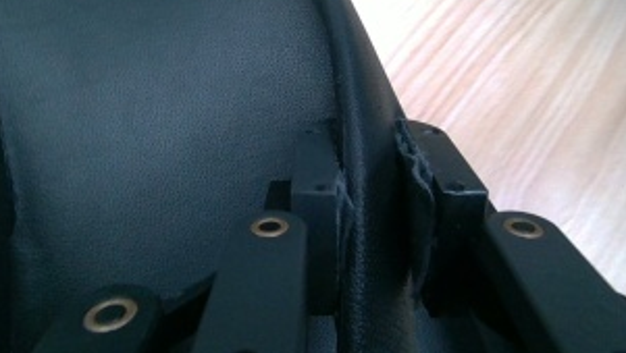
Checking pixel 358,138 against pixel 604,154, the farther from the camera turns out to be pixel 604,154.
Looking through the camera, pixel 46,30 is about 14.0 cm away.
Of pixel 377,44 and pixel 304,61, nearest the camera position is pixel 304,61.
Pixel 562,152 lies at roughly 18.9 cm from the camera.
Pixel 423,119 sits 17.6 cm from the camera.
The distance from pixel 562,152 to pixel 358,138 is 13.2 cm.
